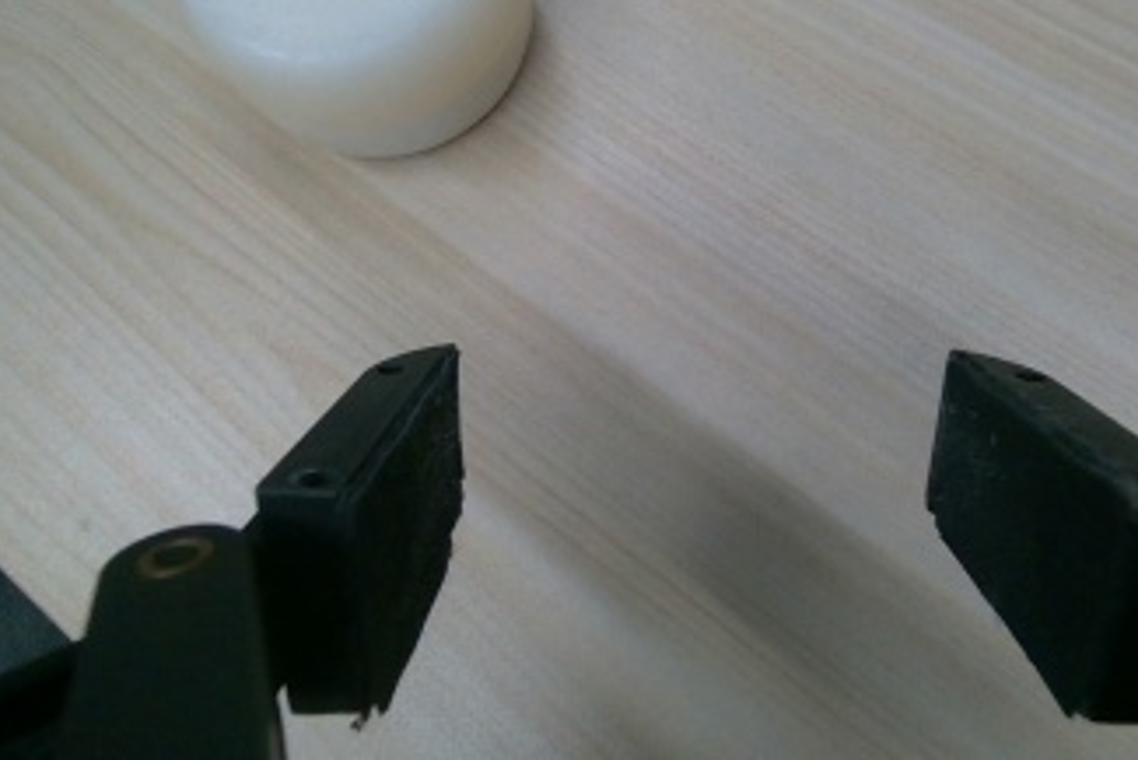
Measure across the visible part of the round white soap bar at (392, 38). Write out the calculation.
Actual size ≈ 6.0 cm
Opposite edges: (204, 38), (526, 38)
Apparent size = 526 − 204 = 322 px
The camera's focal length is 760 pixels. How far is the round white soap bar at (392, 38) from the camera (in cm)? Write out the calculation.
Depth = focal length × actual size / apparent size = 760 × 6.0 / 322 = 14.2 cm
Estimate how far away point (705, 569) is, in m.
0.140
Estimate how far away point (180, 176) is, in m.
0.168
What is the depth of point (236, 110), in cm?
17.1
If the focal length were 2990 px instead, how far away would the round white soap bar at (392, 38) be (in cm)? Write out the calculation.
Depth = focal length × actual size / apparent size = 2990 × 6.0 / 322 = 55.7 cm
